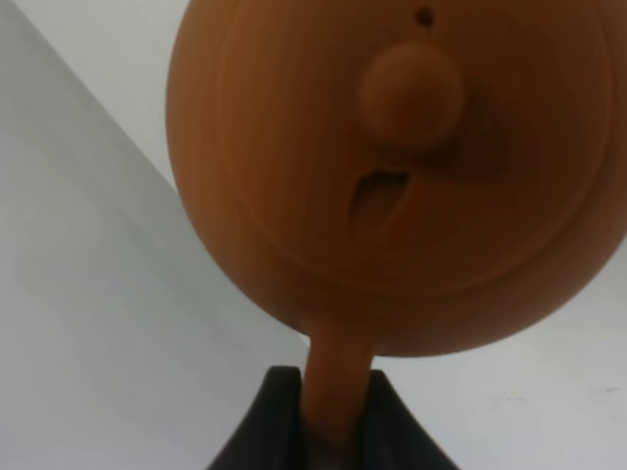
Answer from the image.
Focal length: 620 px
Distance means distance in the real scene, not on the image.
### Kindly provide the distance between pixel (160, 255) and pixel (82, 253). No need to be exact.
48 mm.

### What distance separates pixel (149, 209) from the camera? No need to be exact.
412 mm.

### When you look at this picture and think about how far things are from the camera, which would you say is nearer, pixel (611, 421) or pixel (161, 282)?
Pixel (611, 421).

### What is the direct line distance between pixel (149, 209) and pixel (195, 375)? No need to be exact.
113 mm.

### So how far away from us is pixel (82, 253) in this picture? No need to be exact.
388 mm.

